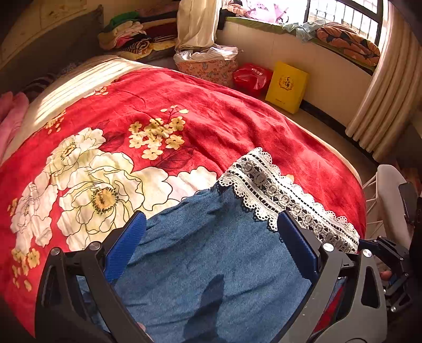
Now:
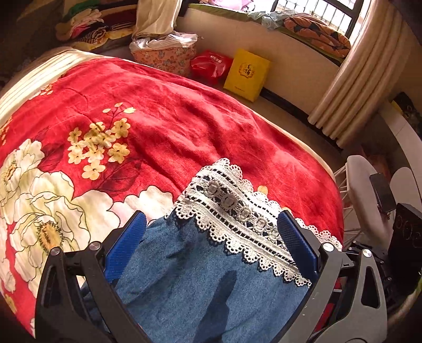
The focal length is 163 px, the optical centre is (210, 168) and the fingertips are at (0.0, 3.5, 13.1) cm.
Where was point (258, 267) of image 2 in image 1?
[280, 237]
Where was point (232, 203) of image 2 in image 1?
[262, 179]
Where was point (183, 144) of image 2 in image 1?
[228, 138]
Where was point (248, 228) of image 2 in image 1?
[274, 202]
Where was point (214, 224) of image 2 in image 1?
[247, 194]
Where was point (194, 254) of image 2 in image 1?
[229, 216]
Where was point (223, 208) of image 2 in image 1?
[255, 183]
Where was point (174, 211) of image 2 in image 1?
[218, 181]
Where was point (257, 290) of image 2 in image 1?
[277, 257]
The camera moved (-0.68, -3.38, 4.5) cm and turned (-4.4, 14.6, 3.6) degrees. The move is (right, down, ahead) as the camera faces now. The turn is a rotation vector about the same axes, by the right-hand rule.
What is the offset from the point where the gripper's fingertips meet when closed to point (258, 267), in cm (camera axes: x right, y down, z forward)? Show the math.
In image 1: (280, 237)
Lens distortion: too large to triangulate
Estimated depth ≈ 12.6 cm
Right of the camera ≈ 4.5 cm
Down from the camera ≈ 9.2 cm
Offset = (right, down, depth) - fingertips = (4.5, 9.2, 12.6) - (0.0, 3.5, 13.1) = (4.5, 5.7, -0.5) cm
Would closing now pinch that exact spot? no
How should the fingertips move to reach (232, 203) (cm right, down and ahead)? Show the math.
In image 1: (262, 179)
Lens distortion: small
With the camera's turn undone = (262, 179) rotated by (4.4, -14.6, -3.6) degrees = (219, 164)
Shift in y = 164 - 203 = -39 px
Pixels from centre = 164 - 168 = -4 px
Depth = (focal length × move down - pixels from centre × move ahead) / shift = (163 × (-3.38) - (-4) × 4.5) / (-39) = (-550.94 - (-18)) / (-39) = -532.94 / (-39) = 13.7 cm
Right of the camera = (x - centre x) × depth / focal length = (232 - 210) × 13.7 / 163 = 1.8 cm
Down from the camera = (y - centre y) × depth / focal length = (203 - 168) × 13.7 / 163 = 2.9 cm
Offset = (right, down, depth) - fingertips = (1.8, 2.9, 13.7) - (0.0, 3.5, 13.1) = (1.8, -0.6, 0.6) cm
Would closing now pinch that exact spot? maybe
